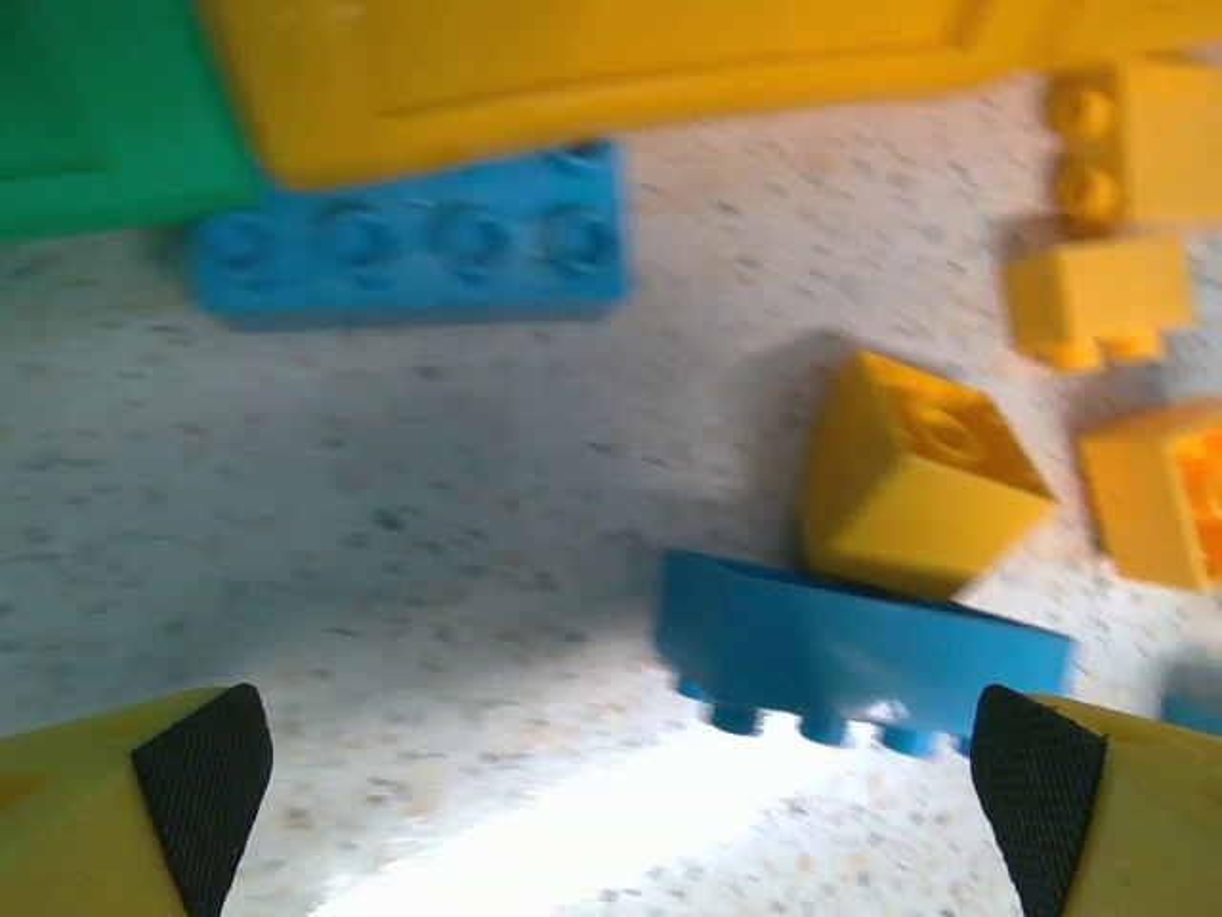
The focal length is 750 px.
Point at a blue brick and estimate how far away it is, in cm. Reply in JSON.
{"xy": [503, 239], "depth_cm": 11.1}
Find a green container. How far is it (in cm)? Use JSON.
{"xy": [121, 134], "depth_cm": 8.3}
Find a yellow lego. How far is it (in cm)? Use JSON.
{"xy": [923, 486], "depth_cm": 12.0}
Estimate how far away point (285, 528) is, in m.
0.123
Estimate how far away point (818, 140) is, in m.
0.146
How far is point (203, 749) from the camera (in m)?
0.080
